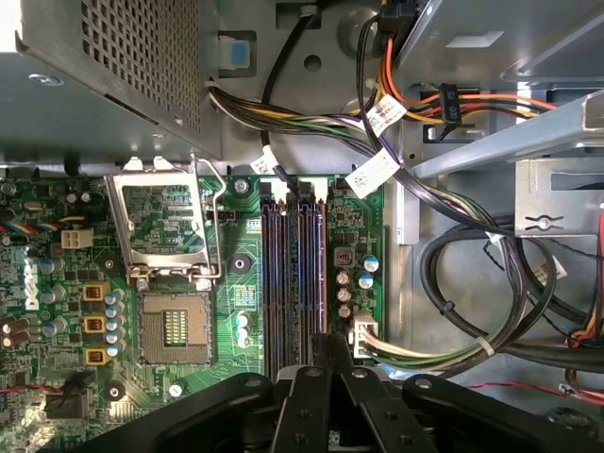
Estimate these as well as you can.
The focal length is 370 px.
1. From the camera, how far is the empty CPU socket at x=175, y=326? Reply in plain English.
Roughly 21.2 centimeters from the viewpoint.
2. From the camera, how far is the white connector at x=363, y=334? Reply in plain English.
Roughly 18.6 centimeters from the viewpoint.
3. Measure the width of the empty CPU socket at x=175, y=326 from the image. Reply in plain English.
roughly 3.9 centimeters
